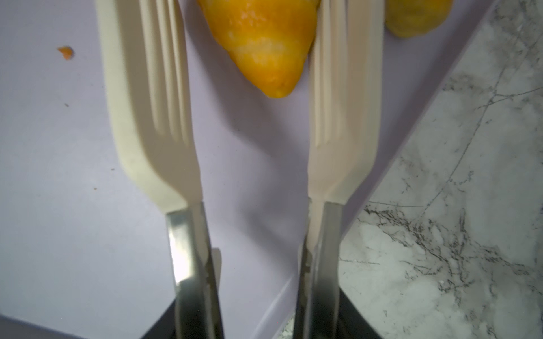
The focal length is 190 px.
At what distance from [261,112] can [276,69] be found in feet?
0.110

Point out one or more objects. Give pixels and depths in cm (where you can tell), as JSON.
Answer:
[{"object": "orange crumb", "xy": [65, 52], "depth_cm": 9.0}, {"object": "tong blades", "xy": [147, 102]}]

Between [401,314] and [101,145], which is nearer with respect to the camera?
[101,145]

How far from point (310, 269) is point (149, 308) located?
12.5 cm

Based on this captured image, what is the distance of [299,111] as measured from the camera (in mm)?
113

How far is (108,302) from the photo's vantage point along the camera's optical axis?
0.121m

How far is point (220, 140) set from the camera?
10.9 centimetres

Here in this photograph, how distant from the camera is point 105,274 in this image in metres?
0.116

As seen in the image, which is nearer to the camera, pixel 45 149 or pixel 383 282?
pixel 45 149

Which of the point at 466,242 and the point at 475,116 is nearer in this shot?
the point at 475,116

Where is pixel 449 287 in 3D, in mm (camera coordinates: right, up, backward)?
(167, -105, -170)

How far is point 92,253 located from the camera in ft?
0.368

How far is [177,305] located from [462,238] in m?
0.221

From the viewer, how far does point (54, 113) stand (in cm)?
9.5

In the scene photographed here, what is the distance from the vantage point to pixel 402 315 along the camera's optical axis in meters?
0.169

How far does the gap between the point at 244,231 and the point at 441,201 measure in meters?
0.155

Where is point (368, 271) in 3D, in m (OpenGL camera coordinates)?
(0.085, -0.082, -0.153)

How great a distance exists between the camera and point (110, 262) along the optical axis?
11.5 centimetres
